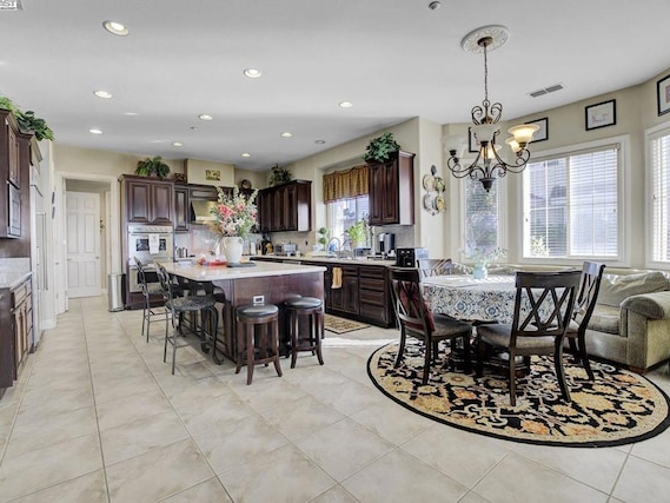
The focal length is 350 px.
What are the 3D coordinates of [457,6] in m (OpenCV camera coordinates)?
(0.88, -1.77, 2.55)

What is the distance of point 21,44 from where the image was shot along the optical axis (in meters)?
2.94

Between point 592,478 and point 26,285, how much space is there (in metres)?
4.54

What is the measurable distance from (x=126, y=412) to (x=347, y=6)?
324 cm

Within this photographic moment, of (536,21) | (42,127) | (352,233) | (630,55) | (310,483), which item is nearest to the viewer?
(310,483)

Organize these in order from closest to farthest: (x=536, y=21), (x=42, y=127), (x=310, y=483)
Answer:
1. (x=310, y=483)
2. (x=536, y=21)
3. (x=42, y=127)

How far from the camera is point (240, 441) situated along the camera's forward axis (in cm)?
203

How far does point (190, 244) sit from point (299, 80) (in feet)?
14.7

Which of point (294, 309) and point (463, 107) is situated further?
point (463, 107)

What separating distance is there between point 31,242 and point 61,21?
7.31ft

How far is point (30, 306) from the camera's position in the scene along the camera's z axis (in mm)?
3578

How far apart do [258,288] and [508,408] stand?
2.18m

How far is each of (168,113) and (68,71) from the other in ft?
4.18

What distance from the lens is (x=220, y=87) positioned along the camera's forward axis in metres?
3.89

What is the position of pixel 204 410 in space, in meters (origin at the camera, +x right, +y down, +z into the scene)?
(-0.89, 1.09, 2.41)

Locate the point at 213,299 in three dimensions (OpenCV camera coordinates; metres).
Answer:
(-1.18, 0.47, 3.44)

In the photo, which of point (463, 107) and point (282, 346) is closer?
point (282, 346)

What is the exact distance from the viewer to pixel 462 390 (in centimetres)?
266

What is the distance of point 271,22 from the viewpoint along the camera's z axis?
273 cm

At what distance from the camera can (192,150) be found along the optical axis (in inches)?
257

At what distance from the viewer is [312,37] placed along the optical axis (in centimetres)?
292

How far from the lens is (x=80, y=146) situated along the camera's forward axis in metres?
6.14

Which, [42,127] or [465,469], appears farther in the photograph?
[42,127]
